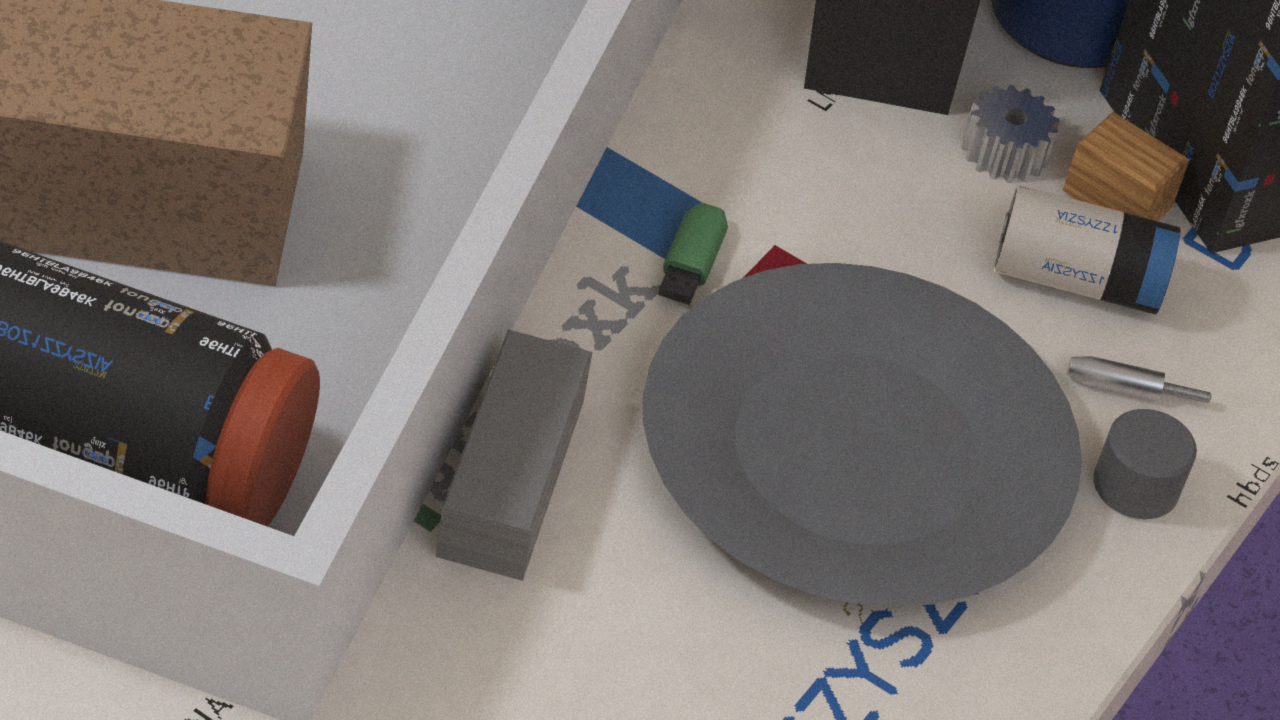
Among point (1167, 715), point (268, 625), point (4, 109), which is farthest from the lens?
point (1167, 715)

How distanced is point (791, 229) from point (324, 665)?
27.5cm

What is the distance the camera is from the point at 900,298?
3.732ft

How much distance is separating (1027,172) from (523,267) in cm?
21.4

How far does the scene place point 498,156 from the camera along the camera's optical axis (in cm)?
117.1

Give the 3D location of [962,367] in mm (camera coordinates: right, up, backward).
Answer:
(114, -3, -1124)

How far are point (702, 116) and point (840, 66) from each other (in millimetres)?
56

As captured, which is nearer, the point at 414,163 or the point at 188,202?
the point at 188,202

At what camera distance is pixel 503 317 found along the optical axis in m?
1.095

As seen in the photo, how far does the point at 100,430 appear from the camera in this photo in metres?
1.001

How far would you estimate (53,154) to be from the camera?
1.074 meters

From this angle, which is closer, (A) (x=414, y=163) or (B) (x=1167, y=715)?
(A) (x=414, y=163)

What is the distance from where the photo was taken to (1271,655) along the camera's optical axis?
6.700ft

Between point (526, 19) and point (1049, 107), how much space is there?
202mm

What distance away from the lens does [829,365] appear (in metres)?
1.124

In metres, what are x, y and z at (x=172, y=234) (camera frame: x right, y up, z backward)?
(-0.161, 0.043, -1.099)

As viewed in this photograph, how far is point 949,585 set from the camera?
1.053 m
